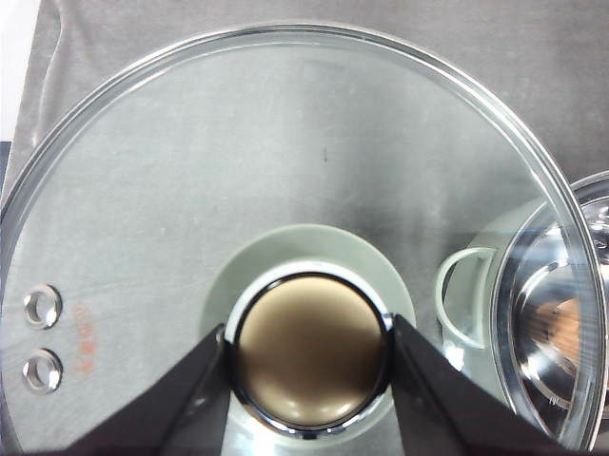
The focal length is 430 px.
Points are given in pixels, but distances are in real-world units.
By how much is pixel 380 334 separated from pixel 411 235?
35.5cm

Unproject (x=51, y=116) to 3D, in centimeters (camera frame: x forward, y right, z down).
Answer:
(50.3, -30.7, -12.9)

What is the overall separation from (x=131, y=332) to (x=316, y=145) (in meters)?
0.278

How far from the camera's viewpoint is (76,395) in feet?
1.419

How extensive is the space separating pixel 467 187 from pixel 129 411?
0.438 metres

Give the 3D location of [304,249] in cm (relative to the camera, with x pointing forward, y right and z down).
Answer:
(12.6, -0.3, 0.6)

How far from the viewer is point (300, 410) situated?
10.9 cm

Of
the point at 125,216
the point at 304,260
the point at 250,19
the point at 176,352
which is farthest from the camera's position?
the point at 250,19

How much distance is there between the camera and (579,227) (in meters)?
0.174

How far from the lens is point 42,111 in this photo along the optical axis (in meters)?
0.505

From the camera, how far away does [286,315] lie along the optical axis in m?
0.110

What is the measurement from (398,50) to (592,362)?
144 mm

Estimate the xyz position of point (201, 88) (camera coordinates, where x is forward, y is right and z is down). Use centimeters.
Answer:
(49.9, -13.3, -16.0)

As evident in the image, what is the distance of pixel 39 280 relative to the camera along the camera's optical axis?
45.9 cm

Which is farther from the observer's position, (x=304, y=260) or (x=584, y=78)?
(x=584, y=78)

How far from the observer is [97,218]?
475 mm

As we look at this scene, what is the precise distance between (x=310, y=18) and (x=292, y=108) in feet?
0.396

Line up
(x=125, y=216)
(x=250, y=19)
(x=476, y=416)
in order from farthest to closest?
(x=250, y=19) > (x=125, y=216) > (x=476, y=416)

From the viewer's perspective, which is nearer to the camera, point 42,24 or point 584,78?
point 584,78

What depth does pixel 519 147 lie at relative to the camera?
17.4 centimetres

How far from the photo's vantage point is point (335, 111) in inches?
19.38

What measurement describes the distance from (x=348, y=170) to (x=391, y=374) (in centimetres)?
37.6

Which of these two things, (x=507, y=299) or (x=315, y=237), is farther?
(x=507, y=299)
